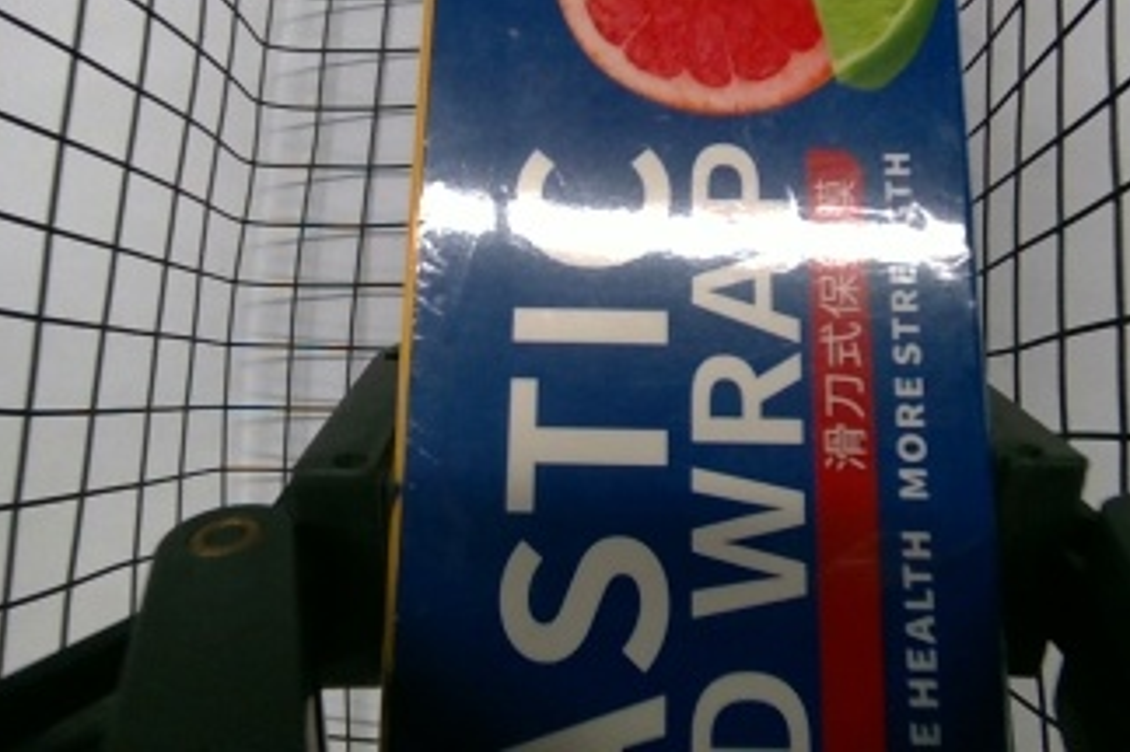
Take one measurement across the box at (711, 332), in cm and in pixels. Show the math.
Real size ≈ 5.2 cm
Edge pixels: (407, 332), (977, 332)
Size in pixels = 977 − 407 = 570 px
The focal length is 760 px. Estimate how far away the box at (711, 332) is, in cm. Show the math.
Depth = focal length × real size ÷ size in pixels = 760 × 5.2 ÷ 570 = 6.9 cm
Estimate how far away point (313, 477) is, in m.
0.070
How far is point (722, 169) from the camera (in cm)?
7.1
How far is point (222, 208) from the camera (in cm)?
17.0
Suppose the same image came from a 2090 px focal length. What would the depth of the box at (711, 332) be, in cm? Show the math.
Depth = focal length × real size ÷ size in pixels = 2090 × 5.2 ÷ 570 = 19.1 cm
